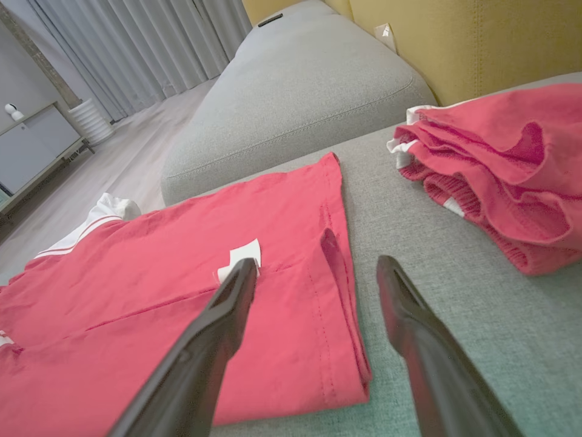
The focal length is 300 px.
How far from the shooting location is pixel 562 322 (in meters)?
0.12

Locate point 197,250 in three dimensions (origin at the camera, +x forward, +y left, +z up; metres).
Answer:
(0.256, 0.078, -0.027)

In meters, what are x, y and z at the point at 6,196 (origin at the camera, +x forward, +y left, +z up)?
(2.024, 1.855, 0.144)

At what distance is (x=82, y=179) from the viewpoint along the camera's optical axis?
2314mm

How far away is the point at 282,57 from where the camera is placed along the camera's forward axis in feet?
2.81

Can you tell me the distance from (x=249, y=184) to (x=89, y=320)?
7.09 inches

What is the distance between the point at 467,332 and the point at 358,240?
0.09 metres

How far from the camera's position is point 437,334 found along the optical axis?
0.228 feet

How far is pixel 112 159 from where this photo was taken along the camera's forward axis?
242.4 cm

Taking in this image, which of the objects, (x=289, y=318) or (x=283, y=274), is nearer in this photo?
(x=289, y=318)

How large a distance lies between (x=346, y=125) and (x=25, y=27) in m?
3.94

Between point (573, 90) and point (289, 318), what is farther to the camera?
point (573, 90)

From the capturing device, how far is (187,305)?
0.20 meters

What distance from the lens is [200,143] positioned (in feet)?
2.00

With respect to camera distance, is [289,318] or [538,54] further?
[538,54]

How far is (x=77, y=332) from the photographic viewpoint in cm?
22.3
